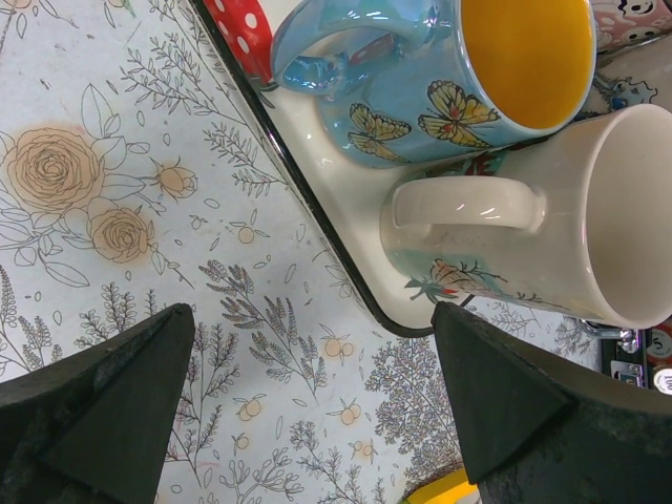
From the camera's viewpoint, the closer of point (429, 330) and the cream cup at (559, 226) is the cream cup at (559, 226).
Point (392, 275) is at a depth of 29.9 centimeters.
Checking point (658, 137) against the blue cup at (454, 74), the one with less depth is the blue cup at (454, 74).
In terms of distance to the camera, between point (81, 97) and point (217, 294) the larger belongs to point (217, 294).
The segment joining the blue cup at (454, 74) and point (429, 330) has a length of 17.0 centimeters.
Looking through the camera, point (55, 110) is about 20.4 centimeters away.
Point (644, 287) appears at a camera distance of 21.6 centimeters.
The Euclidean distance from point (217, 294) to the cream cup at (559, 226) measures 16.8 centimeters.
